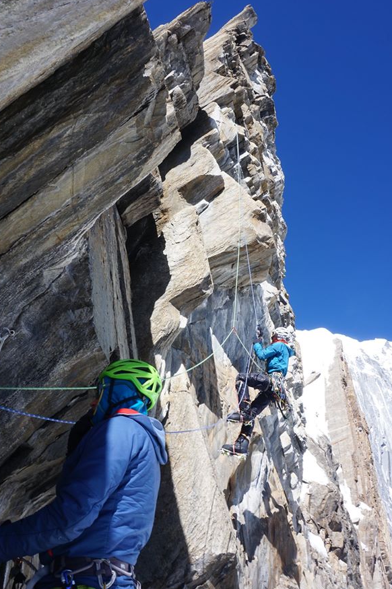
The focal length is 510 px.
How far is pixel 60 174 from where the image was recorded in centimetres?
474

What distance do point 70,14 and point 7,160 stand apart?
128 cm

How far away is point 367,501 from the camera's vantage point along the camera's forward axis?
38098mm

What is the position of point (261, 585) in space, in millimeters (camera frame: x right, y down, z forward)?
(1687, 7474, 13220)

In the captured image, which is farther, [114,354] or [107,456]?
[114,354]

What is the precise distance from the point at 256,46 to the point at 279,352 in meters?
19.4

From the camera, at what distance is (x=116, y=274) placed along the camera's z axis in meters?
7.22

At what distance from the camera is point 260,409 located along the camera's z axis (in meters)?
11.8

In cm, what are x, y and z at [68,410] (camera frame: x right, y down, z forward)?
(-145, 132, 582)

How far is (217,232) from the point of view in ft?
38.2

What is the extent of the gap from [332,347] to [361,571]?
30.4 metres

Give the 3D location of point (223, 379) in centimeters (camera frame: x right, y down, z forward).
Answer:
(68, 214, 1289)

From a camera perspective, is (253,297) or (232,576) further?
(253,297)

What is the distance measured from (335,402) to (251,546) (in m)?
36.9

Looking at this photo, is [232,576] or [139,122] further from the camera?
[232,576]

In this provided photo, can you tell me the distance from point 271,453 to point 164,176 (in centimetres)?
1132

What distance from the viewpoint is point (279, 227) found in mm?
28194

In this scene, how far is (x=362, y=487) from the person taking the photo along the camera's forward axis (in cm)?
3891

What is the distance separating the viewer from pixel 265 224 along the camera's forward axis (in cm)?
1218

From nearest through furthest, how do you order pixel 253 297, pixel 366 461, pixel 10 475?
1. pixel 10 475
2. pixel 253 297
3. pixel 366 461

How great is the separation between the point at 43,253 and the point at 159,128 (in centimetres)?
193

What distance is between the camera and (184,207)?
35.5ft

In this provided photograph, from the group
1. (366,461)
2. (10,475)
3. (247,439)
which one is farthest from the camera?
(366,461)
